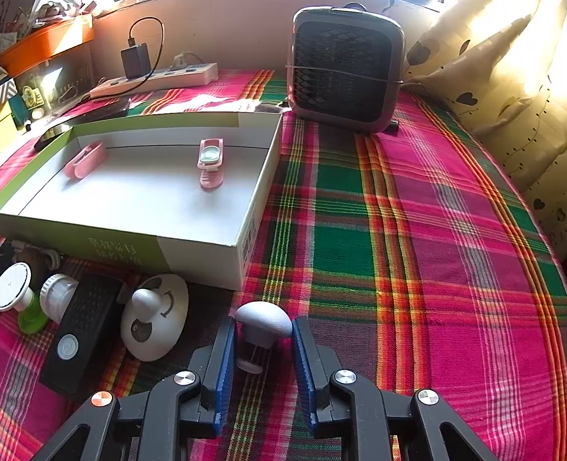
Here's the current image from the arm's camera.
How distant is the white dome-shaped gadget at (156, 318) from the grey mushroom-shaped knob at (263, 320) (metres)? No need to be exact.
Answer: From the grey mushroom-shaped knob at (263, 320) to the white dome-shaped gadget at (156, 318) it is 0.05 meters.
depth of the white dome-shaped gadget at (156, 318)
[metres] No need to be exact.
Answer: The white dome-shaped gadget at (156, 318) is at a depth of 0.10 meters.
Which sits further from the lens, the surface at (344, 401) or the grey mushroom-shaped knob at (263, 320)?
Answer: Ranking the grey mushroom-shaped knob at (263, 320) and the surface at (344, 401) by depth, the farther comes out as the grey mushroom-shaped knob at (263, 320).
How far back from the lens is the surface at (240, 123) (metres)? No need to be exact.
Answer: From where the picture was taken, the surface at (240, 123) is about 0.22 meters away.
